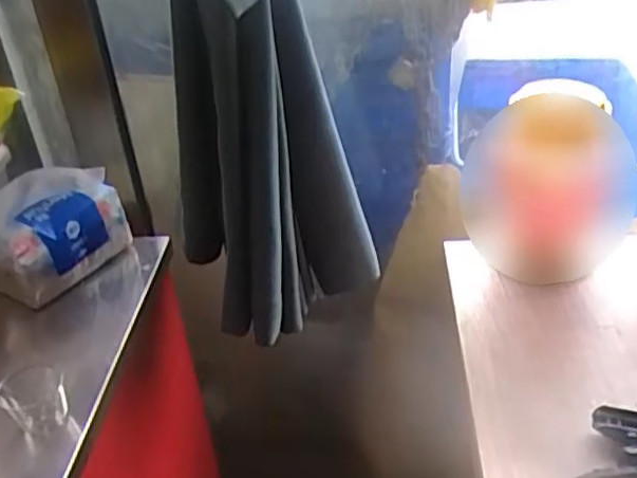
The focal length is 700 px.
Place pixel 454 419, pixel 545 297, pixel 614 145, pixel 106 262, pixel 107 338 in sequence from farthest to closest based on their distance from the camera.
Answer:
pixel 454 419 > pixel 614 145 > pixel 106 262 > pixel 107 338 > pixel 545 297

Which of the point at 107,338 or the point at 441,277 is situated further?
the point at 441,277

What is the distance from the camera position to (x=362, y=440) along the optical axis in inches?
54.21

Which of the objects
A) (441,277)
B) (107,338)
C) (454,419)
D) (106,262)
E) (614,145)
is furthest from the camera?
(454,419)

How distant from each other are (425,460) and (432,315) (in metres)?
0.325

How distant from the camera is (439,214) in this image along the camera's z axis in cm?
105.4

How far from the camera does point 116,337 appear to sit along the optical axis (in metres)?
0.758

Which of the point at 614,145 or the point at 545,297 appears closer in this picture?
the point at 545,297

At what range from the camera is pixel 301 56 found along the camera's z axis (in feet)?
2.210

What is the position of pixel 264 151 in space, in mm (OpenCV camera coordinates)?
(-53, -86, 694)

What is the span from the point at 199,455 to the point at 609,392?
0.660 meters

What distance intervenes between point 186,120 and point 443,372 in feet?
2.330

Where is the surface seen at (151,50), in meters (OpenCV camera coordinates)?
(-0.282, -0.320, 1.202)

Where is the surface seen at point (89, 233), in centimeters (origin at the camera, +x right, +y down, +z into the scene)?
(-26.9, -0.7, 83.8)

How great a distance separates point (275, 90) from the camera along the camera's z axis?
660 millimetres

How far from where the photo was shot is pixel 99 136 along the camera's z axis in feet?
2.799

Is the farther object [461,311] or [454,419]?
[454,419]

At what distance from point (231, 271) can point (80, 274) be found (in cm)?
18.5

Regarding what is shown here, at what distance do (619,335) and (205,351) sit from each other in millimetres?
1044

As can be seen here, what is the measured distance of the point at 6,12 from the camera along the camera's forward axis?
0.945 m

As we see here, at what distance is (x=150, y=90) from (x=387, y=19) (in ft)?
1.586

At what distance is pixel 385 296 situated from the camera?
1.200 meters

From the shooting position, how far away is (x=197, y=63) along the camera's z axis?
0.688 metres
